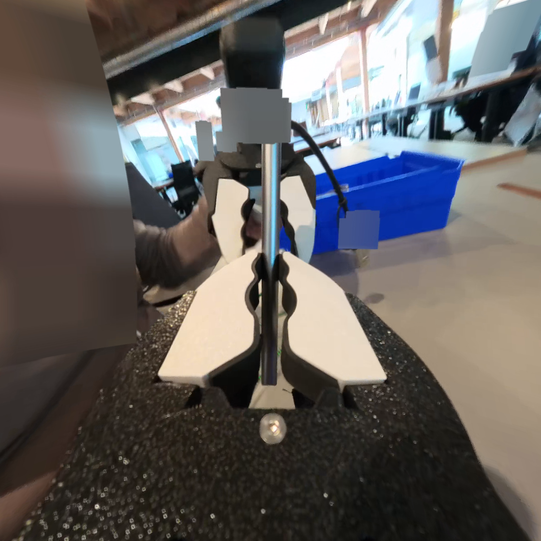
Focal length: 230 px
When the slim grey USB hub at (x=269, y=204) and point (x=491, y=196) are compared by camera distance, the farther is point (x=491, y=196).
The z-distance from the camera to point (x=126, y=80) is four hundred fifty-two centimetres.
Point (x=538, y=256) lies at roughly twenty-seven centimetres from the camera.
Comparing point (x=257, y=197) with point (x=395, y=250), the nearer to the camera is point (x=257, y=197).
